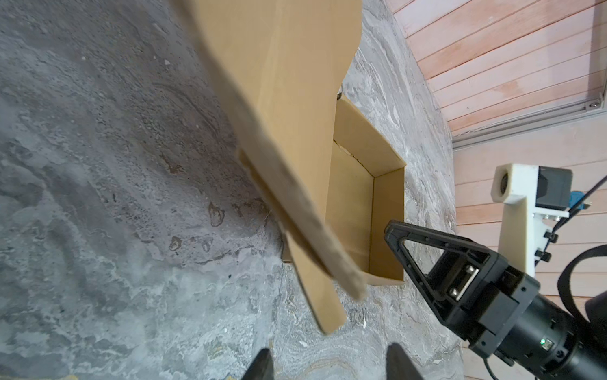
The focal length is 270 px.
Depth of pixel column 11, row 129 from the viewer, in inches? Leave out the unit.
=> 5.6
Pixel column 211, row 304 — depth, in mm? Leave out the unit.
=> 195
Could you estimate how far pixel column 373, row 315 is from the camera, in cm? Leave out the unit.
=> 34.6
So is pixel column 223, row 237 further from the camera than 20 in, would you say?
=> No
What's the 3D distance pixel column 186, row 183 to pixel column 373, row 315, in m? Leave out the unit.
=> 0.277
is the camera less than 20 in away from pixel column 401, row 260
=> Yes
